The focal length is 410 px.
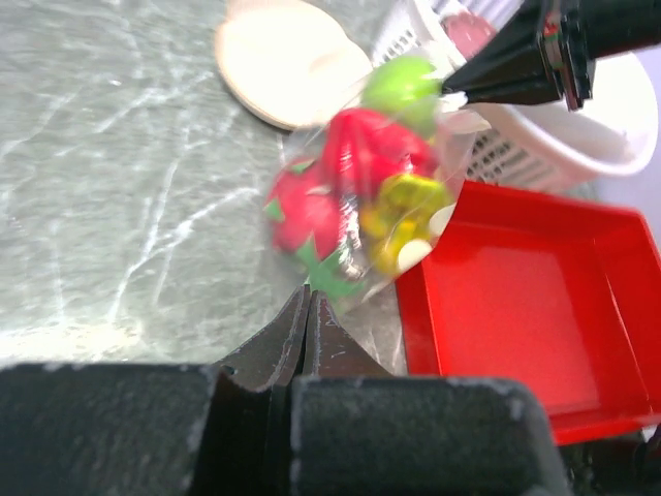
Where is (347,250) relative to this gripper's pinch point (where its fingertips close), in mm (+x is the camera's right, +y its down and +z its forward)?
(20, -18, 165)

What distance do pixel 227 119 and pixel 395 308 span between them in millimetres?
292

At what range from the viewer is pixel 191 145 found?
1.436 feet

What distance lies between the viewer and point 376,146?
0.31m

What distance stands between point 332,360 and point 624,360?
681 millimetres

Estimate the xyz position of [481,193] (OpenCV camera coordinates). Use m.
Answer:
(0.183, -0.068, 0.484)

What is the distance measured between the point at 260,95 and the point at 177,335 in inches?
11.30

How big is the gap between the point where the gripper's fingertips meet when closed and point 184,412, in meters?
0.12

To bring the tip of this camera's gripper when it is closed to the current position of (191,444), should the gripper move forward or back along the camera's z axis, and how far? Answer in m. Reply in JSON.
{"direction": "back", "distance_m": 0.116}

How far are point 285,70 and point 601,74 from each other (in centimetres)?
50.1

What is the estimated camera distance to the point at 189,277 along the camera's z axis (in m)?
0.39

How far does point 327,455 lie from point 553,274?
2.146 ft

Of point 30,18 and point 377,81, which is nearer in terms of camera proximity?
point 377,81

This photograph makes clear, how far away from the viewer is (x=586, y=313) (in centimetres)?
59.1

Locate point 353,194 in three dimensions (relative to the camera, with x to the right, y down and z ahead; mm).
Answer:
(19, -43, 312)

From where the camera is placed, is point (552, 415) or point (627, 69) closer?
point (552, 415)

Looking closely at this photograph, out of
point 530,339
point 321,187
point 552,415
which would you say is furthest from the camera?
point 530,339

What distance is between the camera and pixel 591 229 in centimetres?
62.6

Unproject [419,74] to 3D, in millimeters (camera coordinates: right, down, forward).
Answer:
(77, -148, 340)

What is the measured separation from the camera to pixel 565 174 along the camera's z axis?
479 mm

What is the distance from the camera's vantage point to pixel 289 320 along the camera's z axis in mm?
109

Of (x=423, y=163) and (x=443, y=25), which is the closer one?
(x=423, y=163)

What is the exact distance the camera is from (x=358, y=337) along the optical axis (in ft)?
1.43

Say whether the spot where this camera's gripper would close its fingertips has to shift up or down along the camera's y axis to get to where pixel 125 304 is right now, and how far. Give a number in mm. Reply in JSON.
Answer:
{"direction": "down", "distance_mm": 30}

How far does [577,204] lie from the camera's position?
21.80 inches

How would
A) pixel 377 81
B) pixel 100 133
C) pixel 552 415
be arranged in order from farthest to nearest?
pixel 552 415 → pixel 100 133 → pixel 377 81

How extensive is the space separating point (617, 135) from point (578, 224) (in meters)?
0.15
